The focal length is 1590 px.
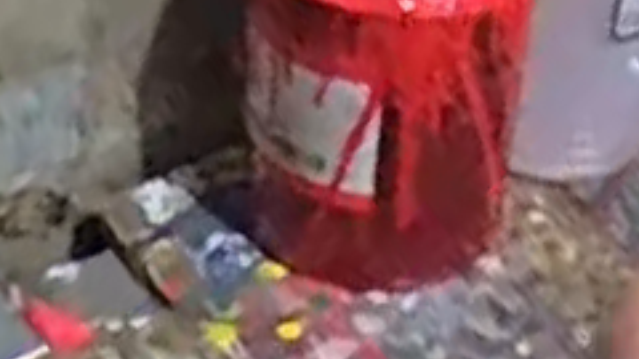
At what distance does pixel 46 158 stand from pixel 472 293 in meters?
0.18

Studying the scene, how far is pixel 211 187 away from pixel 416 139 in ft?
0.40

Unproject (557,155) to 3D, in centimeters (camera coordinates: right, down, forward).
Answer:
(10.1, -1.0, 67.2)

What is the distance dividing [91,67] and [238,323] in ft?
0.39

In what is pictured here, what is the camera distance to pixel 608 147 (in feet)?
2.21

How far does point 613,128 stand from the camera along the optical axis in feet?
2.20

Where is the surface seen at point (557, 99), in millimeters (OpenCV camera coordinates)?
(99, -33, 659)

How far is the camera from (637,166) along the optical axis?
692 mm

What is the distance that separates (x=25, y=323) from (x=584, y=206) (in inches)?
9.76

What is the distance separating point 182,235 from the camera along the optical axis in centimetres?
65.4

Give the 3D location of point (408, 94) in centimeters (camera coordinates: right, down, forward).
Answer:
(3.2, -3.0, 56.6)

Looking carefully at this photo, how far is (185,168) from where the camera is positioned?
680 mm

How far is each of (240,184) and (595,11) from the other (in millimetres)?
163

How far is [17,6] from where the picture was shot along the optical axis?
60.1 cm

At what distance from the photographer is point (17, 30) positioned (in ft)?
2.00

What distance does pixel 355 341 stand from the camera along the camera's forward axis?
0.61 m

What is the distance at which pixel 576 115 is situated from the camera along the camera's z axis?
66.2cm

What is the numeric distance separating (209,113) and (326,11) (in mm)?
137
